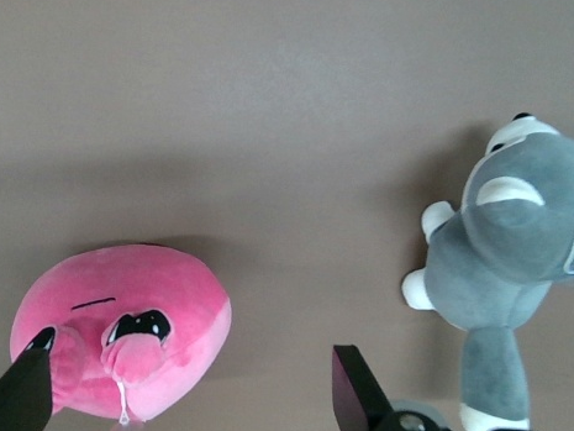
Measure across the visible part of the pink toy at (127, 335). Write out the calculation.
Physical span ≈ 14.9 cm
Endpoints: (68, 258), (177, 400)
Apparent span = √((177 − 68)² + (400 − 258)²) = 179 px
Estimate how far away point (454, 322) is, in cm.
43.6
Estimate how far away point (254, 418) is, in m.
0.510
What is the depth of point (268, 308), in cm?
49.4
